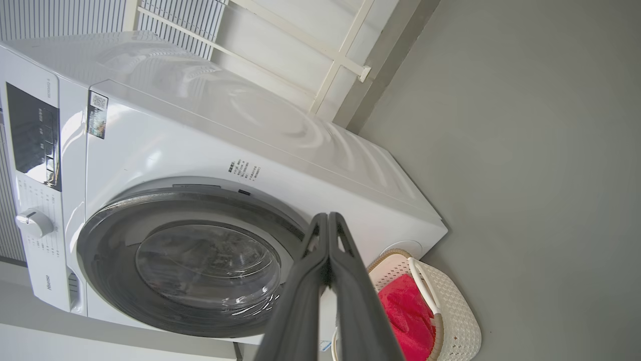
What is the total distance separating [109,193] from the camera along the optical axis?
403 millimetres

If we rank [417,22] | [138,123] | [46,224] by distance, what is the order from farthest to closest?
1. [417,22]
2. [46,224]
3. [138,123]

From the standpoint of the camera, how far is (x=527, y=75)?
0.50m

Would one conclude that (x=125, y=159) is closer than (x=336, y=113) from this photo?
Yes

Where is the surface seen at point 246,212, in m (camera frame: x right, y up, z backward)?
(-0.113, -0.052, -0.391)

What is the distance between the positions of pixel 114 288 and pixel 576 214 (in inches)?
32.04

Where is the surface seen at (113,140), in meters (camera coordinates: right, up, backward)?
(-0.300, 0.059, -0.355)

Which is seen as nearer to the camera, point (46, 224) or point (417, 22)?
point (46, 224)

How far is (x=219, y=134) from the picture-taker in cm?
38.3

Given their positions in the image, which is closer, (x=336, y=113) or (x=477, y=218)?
(x=477, y=218)

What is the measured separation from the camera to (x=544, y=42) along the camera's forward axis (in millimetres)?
481

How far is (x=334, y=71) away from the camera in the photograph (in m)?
1.08

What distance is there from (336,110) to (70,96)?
1.05m

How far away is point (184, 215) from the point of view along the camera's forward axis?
1.346 feet

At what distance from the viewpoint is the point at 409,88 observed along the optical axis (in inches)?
35.66

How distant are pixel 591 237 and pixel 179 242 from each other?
676 millimetres

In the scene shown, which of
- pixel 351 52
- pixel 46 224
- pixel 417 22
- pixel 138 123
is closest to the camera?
pixel 138 123

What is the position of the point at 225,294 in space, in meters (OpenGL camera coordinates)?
(-0.230, -0.285, -0.611)

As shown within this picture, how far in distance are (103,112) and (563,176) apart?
0.70 metres

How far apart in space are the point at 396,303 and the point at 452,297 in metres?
0.11

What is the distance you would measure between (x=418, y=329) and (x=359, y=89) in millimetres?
970

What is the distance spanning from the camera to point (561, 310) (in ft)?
1.09

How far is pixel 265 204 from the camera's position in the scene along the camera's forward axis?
410 millimetres
